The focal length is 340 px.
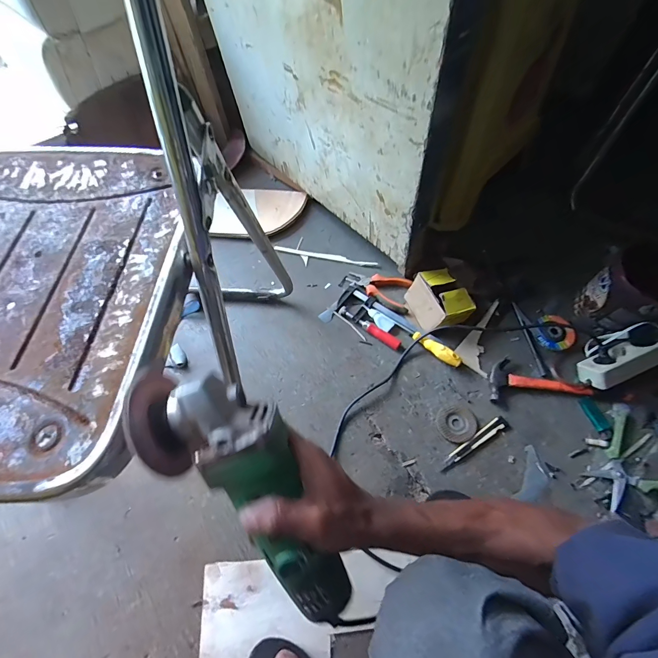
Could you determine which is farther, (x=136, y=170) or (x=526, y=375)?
(x=526, y=375)

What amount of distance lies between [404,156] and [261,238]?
0.263m

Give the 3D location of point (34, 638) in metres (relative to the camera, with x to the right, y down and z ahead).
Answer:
(-0.467, 0.491, 0.544)

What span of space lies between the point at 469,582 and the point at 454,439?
0.434m

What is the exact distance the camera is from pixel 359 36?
467mm

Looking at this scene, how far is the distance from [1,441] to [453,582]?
0.353m

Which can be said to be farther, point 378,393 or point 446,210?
point 446,210

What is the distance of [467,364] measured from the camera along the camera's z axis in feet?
2.362

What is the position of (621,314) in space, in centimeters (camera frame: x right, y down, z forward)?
(57.0, -2.9, 66.8)

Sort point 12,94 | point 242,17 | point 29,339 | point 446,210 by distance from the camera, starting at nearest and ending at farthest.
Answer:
point 29,339 → point 242,17 → point 446,210 → point 12,94

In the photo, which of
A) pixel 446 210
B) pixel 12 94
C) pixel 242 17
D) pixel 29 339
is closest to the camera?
pixel 29 339

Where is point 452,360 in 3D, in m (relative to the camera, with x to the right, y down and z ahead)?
(0.252, 0.065, 0.698)

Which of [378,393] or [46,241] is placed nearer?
[46,241]

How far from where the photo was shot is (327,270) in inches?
32.84

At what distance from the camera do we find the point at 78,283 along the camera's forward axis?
1.088 ft

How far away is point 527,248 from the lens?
0.776m

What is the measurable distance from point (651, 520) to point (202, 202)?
33.50 inches

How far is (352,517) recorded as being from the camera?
0.287 meters

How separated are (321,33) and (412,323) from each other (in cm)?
53.1

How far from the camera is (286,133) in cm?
77.3

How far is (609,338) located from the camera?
715 millimetres

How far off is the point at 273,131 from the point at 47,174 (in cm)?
53.4

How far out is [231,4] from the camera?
0.644 meters
